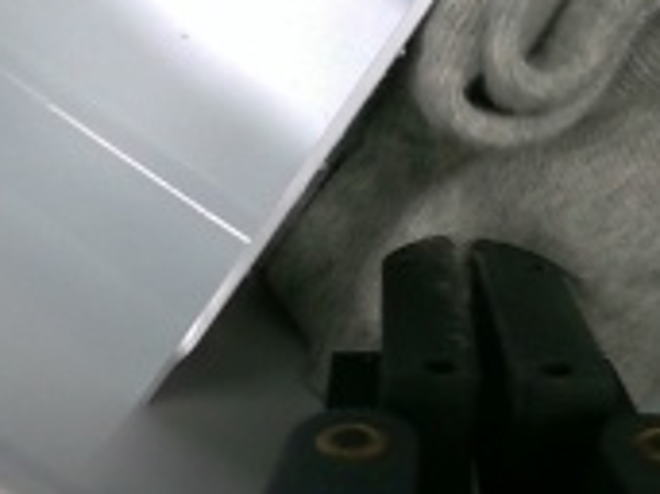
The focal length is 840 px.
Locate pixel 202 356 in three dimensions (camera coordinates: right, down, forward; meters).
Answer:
(-0.014, 0.013, 0.097)

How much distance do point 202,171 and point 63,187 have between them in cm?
2.3

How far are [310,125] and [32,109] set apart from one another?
1.69 inches

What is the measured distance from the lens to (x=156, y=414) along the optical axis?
85 millimetres

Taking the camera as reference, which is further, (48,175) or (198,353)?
(48,175)

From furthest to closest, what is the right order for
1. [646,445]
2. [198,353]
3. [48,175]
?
[48,175]
[198,353]
[646,445]

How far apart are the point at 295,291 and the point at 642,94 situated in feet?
0.170

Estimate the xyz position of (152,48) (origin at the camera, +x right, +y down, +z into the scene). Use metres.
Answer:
(-0.027, -0.031, 0.135)

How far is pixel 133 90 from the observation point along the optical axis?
5.36 inches

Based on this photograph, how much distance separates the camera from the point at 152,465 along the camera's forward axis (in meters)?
0.078

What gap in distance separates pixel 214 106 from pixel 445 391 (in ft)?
0.264

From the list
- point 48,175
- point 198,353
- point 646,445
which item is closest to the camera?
point 646,445

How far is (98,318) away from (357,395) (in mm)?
34

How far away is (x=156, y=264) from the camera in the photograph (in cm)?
11.9

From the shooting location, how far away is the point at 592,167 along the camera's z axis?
0.091 m

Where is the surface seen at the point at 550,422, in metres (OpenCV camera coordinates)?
(0.018, 0.014, 0.067)

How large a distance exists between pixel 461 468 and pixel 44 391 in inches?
1.52

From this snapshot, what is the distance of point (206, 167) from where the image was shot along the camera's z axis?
13.7 cm

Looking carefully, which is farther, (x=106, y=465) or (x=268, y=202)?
(x=268, y=202)

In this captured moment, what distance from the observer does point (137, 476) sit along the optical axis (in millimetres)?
75

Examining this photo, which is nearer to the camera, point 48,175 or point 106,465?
point 106,465

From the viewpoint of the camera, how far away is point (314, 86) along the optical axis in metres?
0.134

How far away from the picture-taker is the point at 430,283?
8.4 centimetres
